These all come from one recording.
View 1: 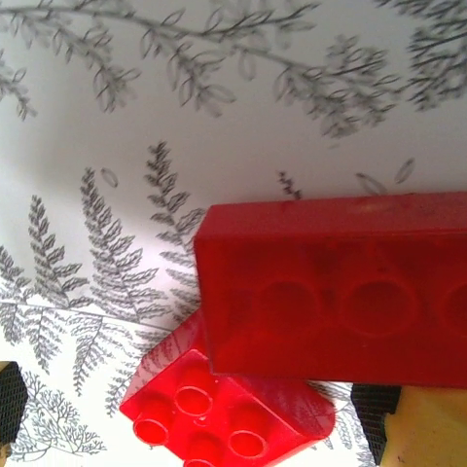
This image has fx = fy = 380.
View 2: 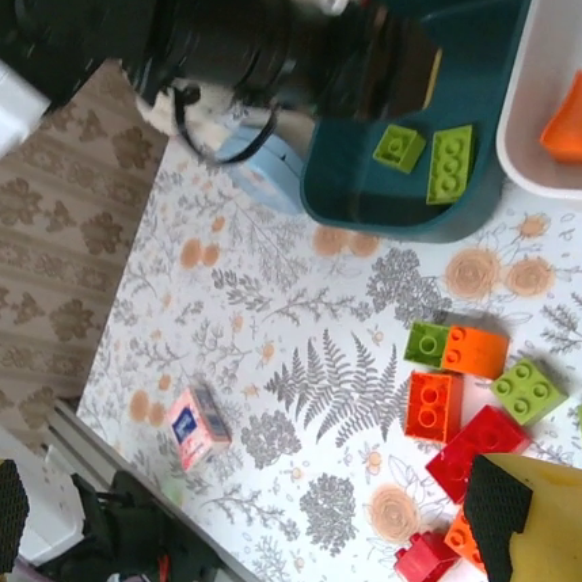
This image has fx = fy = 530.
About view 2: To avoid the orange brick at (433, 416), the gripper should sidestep left.
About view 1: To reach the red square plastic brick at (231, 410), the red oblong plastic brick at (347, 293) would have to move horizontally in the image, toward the left.
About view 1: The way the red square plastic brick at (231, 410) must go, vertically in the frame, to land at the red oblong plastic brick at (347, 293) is up.
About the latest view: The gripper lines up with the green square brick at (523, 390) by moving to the right.
